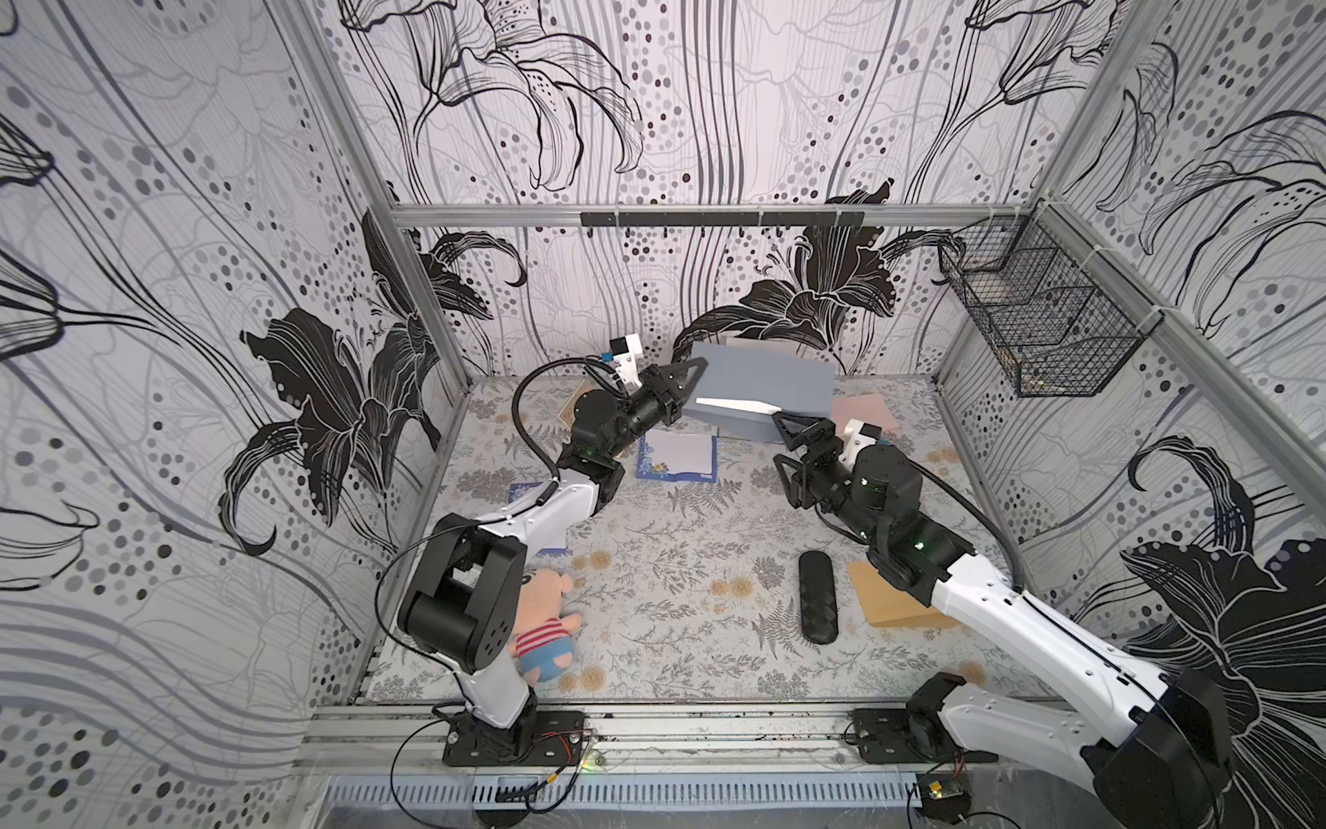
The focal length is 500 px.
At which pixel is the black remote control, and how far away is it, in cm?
(815, 566), 90.7 cm
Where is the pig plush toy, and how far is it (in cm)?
(541, 646), 78.1 cm
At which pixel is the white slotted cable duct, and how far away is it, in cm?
(336, 787), 72.1 cm
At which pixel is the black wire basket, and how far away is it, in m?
(1043, 298), 0.912 m
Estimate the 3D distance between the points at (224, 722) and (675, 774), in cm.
58.6
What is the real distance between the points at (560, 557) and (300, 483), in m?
0.422
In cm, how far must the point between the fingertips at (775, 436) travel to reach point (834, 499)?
14.6
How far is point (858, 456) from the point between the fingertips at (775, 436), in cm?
18.6
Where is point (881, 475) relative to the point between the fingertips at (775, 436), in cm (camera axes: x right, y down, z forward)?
7.7, 3.7, -19.8
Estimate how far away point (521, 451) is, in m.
1.100
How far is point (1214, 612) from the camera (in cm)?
63.7
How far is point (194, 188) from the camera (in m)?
0.571
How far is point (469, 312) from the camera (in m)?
1.117
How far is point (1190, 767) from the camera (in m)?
0.387
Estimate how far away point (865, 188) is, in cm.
92.2
